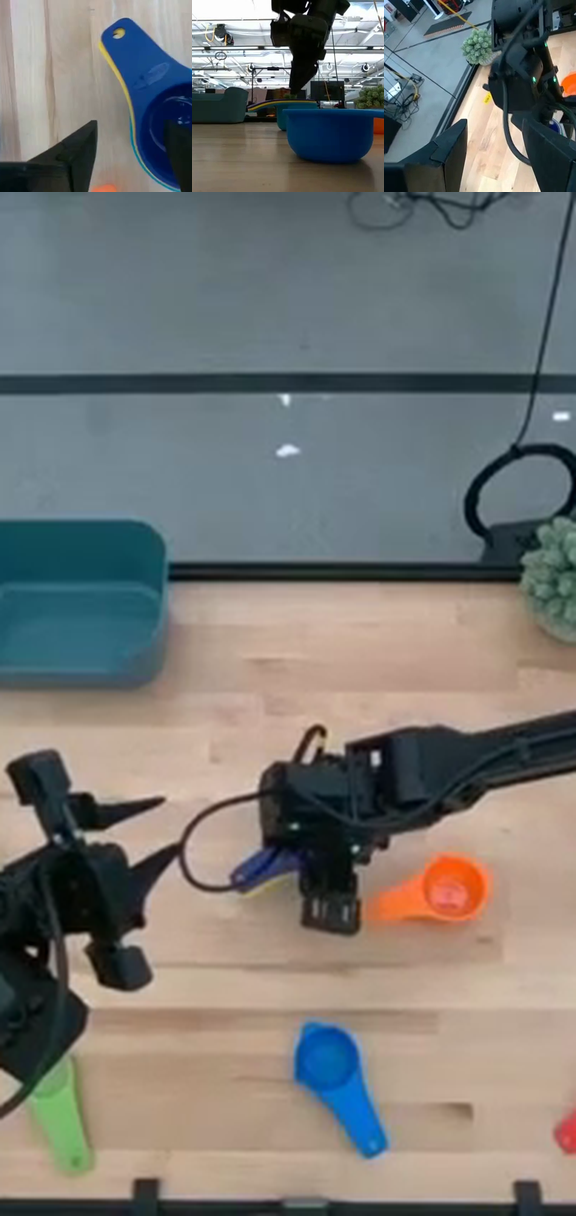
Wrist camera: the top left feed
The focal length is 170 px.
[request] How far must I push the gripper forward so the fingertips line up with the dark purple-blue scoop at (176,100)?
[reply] Estimated 1.5 inches.
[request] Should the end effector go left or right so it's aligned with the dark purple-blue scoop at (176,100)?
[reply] Going by the photo, right.
